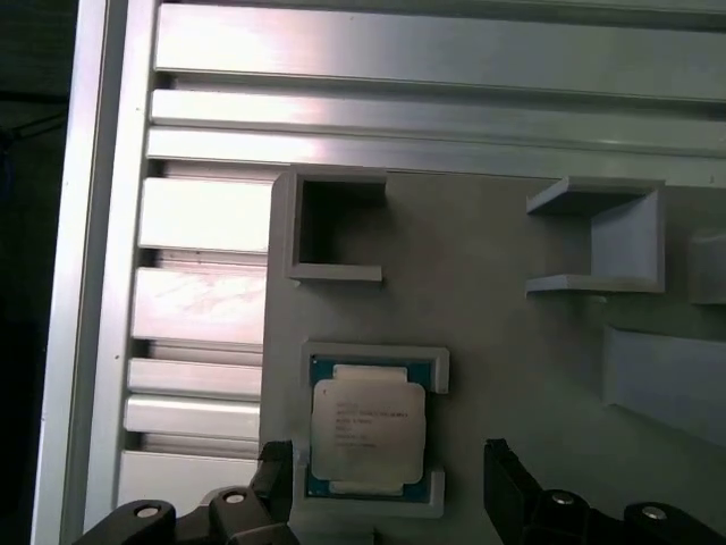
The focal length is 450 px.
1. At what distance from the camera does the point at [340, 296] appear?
Maybe 0.187 meters.
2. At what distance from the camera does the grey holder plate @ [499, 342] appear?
Maybe 0.185 meters.
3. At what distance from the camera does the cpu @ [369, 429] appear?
Maybe 0.171 meters.
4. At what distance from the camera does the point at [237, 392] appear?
Maybe 0.194 meters.
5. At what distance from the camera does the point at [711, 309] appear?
Maybe 0.185 meters.
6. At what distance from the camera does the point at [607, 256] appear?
Maybe 0.174 meters.
